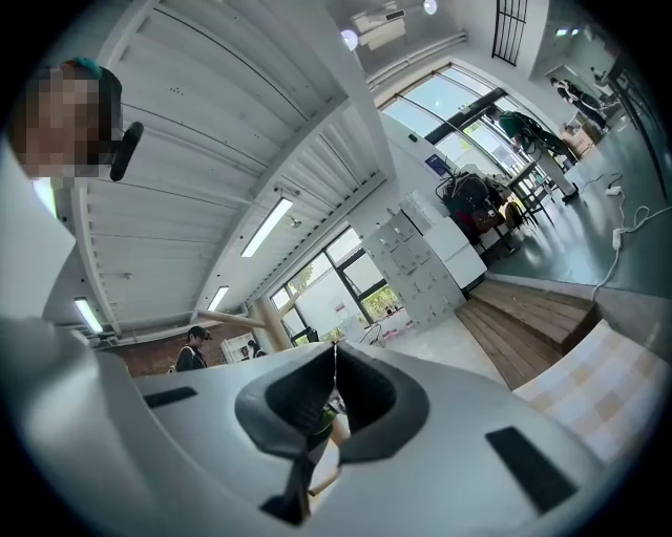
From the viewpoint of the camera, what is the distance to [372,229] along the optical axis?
3138 mm

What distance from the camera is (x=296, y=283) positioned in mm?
4370

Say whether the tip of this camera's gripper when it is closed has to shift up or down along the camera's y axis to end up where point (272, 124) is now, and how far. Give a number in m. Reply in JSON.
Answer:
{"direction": "up", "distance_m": 1.551}

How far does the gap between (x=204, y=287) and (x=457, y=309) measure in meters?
4.42

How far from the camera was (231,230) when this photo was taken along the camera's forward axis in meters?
2.03

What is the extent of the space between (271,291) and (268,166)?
3641 mm

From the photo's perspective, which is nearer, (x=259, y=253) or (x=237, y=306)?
(x=259, y=253)

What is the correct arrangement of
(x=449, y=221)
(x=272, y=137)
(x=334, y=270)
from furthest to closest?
(x=334, y=270), (x=449, y=221), (x=272, y=137)

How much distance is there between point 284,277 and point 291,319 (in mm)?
1310

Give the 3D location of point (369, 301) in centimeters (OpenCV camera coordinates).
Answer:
(78.9, 80.8, 347.7)

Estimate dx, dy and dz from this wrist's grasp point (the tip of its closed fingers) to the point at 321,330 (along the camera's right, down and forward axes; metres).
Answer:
(-0.319, 1.674, 3.899)

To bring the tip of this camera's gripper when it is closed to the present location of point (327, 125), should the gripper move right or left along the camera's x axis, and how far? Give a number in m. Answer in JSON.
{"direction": "left", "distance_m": 0.072}

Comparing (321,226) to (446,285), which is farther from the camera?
(321,226)

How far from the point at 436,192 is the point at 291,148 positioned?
2.46m

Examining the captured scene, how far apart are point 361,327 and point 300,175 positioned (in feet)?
9.33

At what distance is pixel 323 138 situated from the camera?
176.5cm

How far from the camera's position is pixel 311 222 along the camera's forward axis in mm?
3343

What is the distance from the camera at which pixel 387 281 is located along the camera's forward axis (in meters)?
2.57

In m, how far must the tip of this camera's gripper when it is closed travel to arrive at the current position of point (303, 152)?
2.33

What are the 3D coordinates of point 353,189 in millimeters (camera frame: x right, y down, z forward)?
(398, -1594, 3084)

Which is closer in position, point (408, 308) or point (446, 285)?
point (446, 285)

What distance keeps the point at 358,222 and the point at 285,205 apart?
5.808 feet

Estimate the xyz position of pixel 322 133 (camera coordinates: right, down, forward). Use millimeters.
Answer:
(-145, -1706, 1686)

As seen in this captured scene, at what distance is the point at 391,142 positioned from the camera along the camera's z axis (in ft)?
9.44

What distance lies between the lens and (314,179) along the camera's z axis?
2.33 metres

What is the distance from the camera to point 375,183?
9.837 ft

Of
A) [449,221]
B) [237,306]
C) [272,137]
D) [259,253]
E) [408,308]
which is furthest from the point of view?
[237,306]
